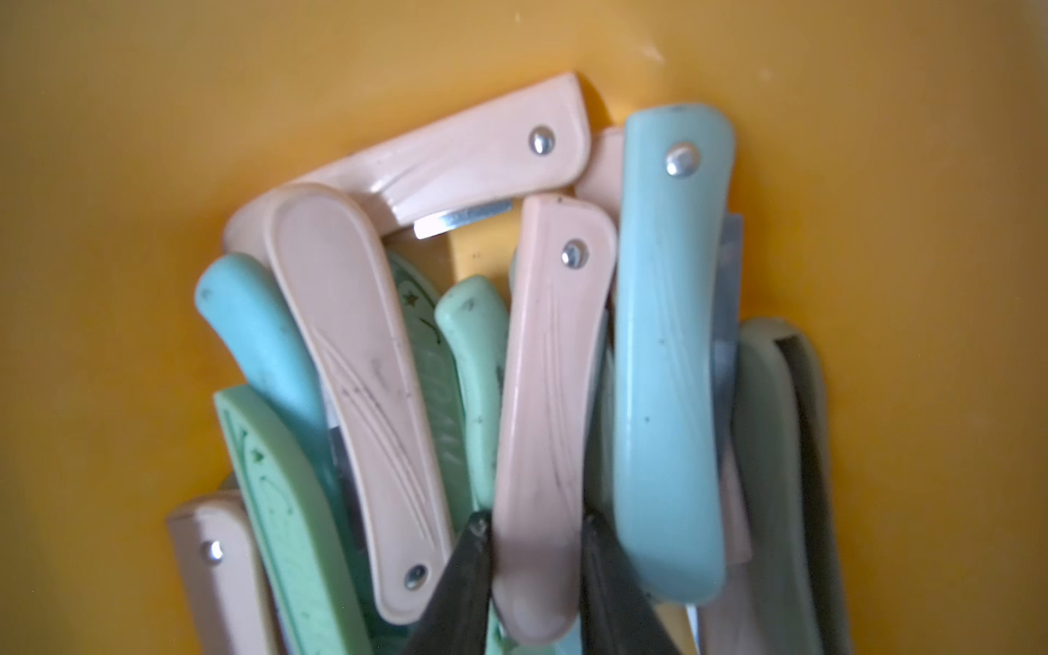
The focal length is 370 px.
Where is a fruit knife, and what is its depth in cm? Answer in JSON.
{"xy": [538, 397], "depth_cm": 7.7}
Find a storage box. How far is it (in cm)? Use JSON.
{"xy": [113, 170], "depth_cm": 7.0}
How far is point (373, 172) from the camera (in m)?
0.09
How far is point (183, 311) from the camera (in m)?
0.09
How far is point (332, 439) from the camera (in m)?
0.09
